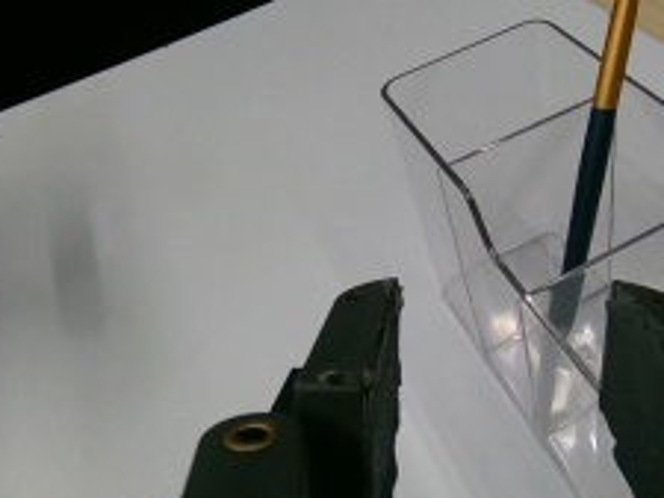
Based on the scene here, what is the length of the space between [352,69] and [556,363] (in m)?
0.307

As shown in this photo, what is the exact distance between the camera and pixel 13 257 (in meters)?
0.385

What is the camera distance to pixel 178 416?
27.4 centimetres

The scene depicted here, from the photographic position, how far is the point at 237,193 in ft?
1.201

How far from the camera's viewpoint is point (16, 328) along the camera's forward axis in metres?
0.343

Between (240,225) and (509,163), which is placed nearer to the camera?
(509,163)

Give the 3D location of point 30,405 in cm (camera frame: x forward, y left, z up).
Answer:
(30.5, 13.1, -7.0)

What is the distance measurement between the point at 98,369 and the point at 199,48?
0.279m

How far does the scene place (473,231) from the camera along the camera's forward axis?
0.167m

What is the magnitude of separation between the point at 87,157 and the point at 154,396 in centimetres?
20.6

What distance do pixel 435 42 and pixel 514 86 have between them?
212 mm

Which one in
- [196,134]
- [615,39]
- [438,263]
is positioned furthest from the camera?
[196,134]

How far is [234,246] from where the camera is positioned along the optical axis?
1.104ft

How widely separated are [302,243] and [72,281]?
124 millimetres

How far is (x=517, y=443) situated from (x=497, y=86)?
12.4cm

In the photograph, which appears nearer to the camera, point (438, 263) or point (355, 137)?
point (438, 263)

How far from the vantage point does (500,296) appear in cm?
17.4

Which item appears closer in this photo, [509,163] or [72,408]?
[509,163]

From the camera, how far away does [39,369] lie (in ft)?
1.047

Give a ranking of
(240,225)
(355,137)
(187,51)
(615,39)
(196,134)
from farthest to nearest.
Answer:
(187,51)
(196,134)
(355,137)
(240,225)
(615,39)

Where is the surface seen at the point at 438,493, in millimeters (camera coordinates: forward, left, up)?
(214, -36, -84)

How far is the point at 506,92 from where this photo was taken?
0.711ft

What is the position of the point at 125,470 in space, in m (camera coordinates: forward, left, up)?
(0.264, 0.080, -0.088)
